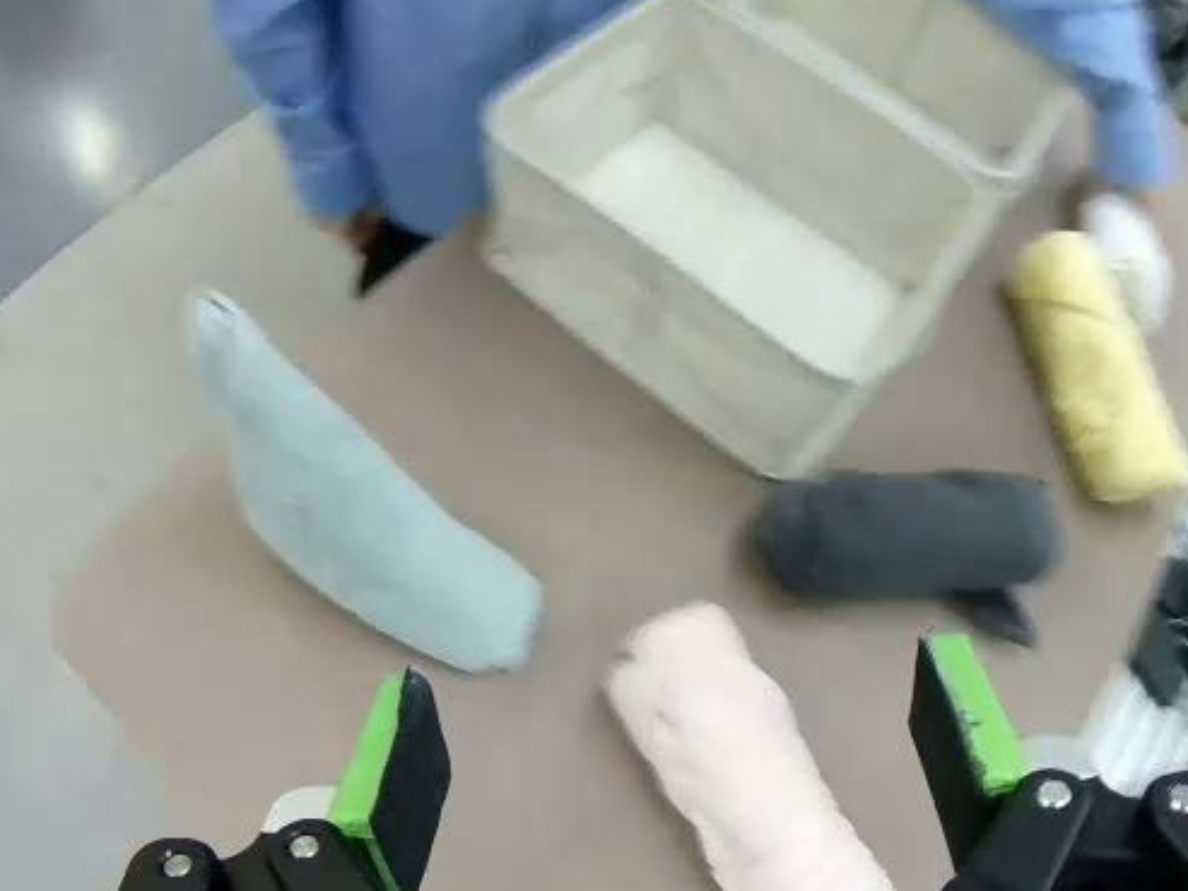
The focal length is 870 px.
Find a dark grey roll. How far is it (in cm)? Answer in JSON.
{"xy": [847, 533], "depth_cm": 49.6}
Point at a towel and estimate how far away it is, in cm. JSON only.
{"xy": [714, 726], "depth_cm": 43.2}
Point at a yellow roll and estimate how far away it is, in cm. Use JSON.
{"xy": [1114, 425], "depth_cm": 56.2}
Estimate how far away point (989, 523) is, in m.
0.51
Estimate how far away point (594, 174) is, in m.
0.67
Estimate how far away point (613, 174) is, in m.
0.67
